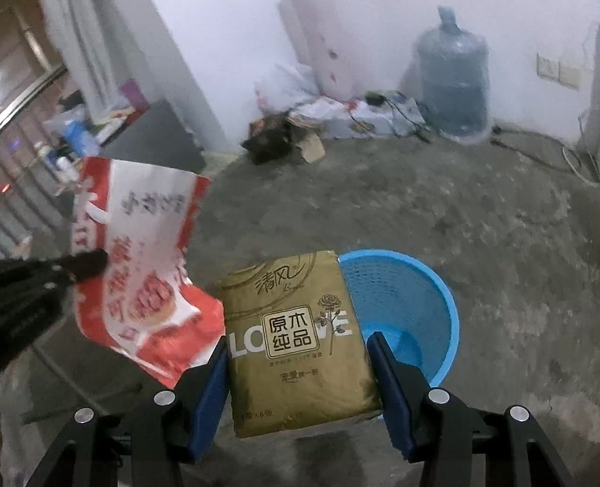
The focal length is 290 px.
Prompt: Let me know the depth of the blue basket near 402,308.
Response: 19.7in.

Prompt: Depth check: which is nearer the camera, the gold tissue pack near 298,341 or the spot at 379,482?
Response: The gold tissue pack near 298,341.

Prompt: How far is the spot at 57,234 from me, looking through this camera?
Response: 66.3in.

